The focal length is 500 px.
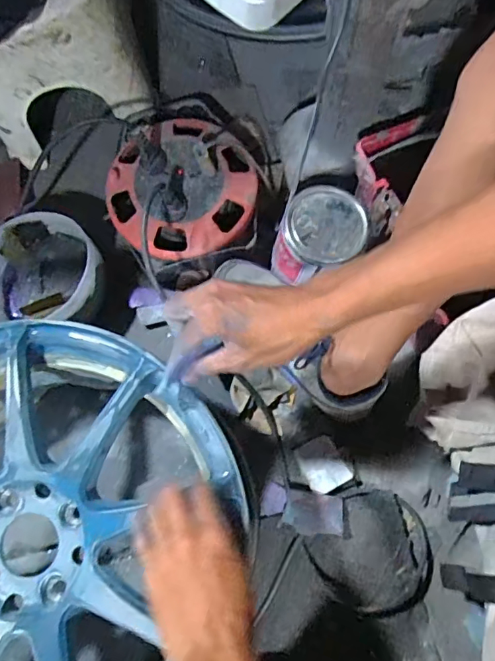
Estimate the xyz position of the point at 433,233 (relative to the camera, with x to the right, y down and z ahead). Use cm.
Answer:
(12.4, -6.5, 33.4)

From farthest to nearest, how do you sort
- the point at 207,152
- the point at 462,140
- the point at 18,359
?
the point at 207,152 > the point at 18,359 > the point at 462,140

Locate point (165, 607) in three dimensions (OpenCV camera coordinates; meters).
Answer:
(-0.060, 0.201, 0.363)

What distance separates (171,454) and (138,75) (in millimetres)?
512

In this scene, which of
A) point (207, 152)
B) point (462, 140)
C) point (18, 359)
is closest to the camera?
point (462, 140)

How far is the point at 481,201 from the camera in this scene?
1.041 ft

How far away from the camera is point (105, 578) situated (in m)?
0.451

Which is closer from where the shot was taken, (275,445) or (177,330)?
(177,330)

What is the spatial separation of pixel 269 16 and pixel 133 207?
0.955 ft

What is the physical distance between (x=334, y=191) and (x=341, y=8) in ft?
0.663

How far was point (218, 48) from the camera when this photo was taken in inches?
30.58

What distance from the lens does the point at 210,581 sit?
363mm

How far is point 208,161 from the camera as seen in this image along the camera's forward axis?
61.6cm

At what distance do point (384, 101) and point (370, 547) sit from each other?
575mm

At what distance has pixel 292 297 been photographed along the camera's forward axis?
389 mm

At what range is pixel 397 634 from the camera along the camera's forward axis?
62.4 cm

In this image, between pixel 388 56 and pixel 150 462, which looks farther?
pixel 150 462

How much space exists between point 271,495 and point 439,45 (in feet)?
1.849

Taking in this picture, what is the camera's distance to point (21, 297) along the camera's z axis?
0.678 m

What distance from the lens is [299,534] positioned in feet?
2.053

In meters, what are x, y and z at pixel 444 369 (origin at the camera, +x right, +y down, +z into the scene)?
(0.218, 0.043, 0.550)

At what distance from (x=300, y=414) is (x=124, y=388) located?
0.263 meters

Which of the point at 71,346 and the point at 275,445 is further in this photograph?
the point at 275,445
